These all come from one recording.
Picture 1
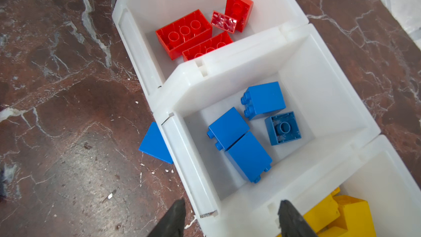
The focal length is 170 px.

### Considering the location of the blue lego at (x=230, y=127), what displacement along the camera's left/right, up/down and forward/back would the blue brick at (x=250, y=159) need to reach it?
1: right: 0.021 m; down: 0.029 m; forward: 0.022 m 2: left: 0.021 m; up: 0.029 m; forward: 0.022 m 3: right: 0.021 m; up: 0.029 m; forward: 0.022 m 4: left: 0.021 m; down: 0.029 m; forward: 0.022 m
2

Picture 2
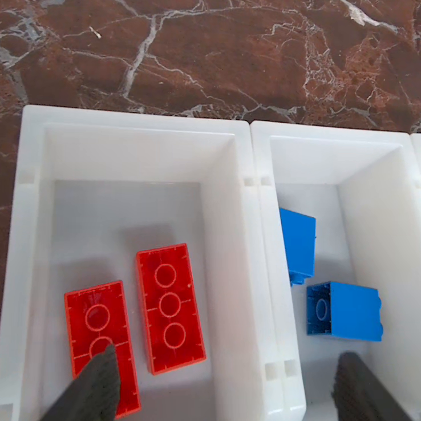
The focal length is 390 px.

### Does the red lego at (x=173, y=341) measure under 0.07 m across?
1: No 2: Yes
2

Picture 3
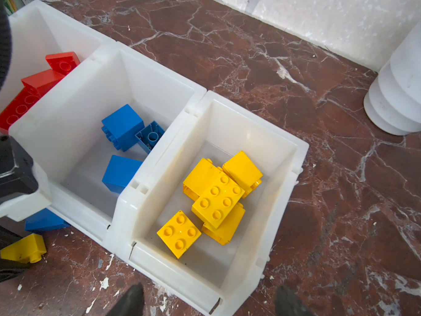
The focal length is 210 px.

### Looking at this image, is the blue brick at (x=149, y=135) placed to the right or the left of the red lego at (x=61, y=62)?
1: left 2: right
2

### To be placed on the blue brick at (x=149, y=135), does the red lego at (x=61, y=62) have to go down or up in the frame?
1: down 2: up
1

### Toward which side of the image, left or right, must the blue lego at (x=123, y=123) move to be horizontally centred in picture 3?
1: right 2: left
1

